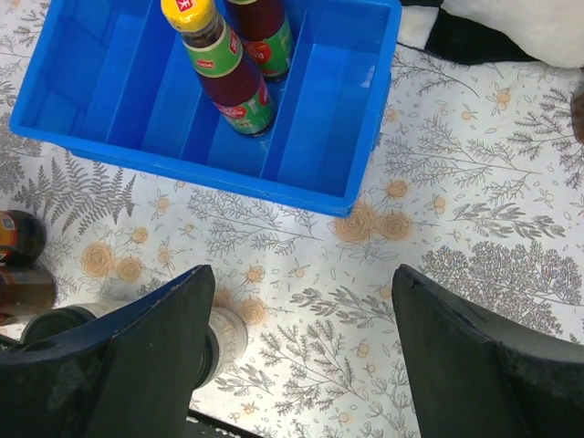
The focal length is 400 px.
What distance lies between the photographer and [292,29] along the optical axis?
0.414m

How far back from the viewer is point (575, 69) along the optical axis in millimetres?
397

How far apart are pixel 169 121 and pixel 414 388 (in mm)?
414

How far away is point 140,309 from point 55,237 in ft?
1.419

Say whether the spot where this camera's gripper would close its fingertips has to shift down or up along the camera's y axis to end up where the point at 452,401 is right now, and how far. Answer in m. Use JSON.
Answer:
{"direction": "down", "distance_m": 0.021}

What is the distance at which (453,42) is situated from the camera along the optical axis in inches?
16.00

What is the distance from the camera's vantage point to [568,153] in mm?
387

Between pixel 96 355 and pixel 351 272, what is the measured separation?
1.142 feet

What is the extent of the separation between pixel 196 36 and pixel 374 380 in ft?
1.113

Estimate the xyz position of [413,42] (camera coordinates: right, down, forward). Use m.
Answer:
(0.131, -0.189, 0.420)

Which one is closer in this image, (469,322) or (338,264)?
(469,322)

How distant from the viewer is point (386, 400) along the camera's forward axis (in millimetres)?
380

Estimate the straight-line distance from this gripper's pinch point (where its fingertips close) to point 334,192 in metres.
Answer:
0.271

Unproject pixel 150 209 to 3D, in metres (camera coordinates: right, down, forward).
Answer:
(-0.160, -0.011, 0.448)

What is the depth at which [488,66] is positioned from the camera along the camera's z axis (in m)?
0.412

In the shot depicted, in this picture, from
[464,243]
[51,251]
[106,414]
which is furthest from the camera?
[51,251]

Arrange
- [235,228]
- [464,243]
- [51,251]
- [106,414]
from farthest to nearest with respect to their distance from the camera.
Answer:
[51,251], [235,228], [464,243], [106,414]

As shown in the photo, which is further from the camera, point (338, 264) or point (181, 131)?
point (181, 131)

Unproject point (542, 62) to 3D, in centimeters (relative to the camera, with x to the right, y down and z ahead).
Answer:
(26.3, -16.4, 40.4)

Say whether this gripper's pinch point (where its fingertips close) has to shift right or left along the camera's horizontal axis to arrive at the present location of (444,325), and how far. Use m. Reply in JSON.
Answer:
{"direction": "right", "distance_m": 0.032}

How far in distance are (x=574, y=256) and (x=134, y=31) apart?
0.545m

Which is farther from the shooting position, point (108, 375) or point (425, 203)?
point (425, 203)

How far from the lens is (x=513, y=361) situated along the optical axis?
0.061 meters

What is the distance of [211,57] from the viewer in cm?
29.0

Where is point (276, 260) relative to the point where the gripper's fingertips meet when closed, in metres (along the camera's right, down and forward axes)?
(-0.020, 0.024, 0.268)

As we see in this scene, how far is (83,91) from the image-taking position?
46.1 centimetres

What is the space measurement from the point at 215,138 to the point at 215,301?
179 mm
